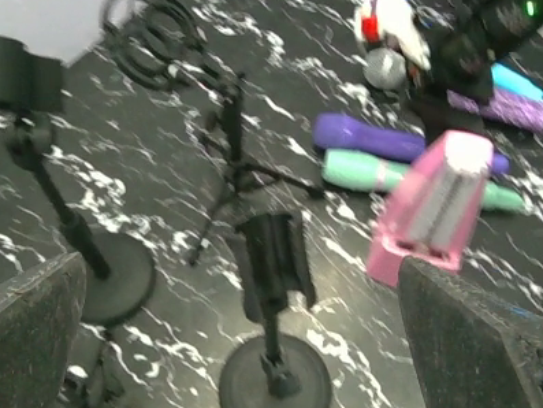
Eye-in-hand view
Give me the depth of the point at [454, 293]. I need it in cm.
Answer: It's 11 cm away.
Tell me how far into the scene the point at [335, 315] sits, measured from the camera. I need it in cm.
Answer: Depth: 59 cm.
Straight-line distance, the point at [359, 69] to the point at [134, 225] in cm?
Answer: I get 38 cm.
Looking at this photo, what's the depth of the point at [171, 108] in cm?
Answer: 72 cm.
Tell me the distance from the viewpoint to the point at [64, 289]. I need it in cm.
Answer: Estimated at 13 cm.
